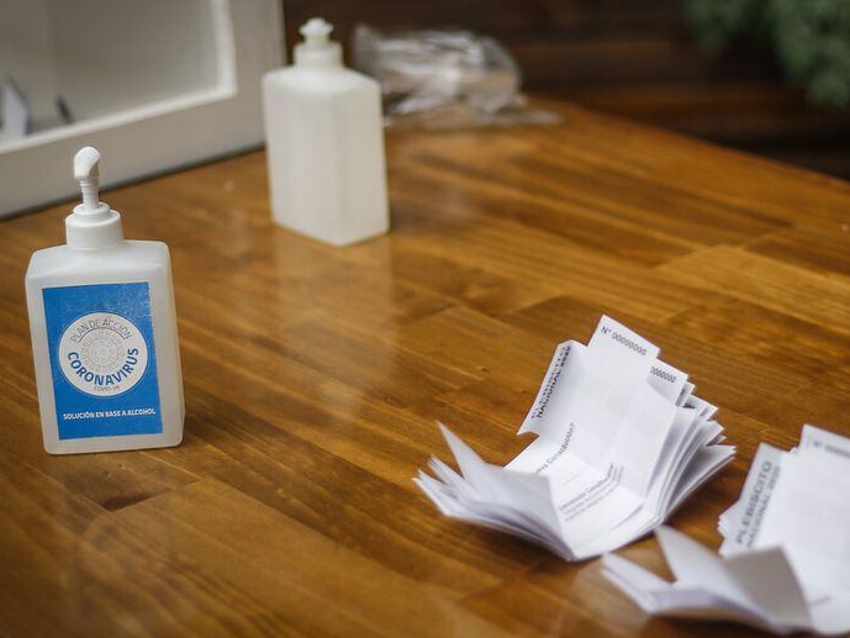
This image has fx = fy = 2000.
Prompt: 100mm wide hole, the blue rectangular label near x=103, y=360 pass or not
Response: Yes.

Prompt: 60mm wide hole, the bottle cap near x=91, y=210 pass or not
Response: Yes.

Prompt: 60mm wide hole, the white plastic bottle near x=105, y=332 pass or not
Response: No.

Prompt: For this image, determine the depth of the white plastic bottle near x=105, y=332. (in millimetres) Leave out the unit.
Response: 1099

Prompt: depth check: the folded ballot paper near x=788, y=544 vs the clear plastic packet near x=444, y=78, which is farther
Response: clear plastic packet

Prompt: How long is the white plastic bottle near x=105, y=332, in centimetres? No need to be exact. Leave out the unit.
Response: 17

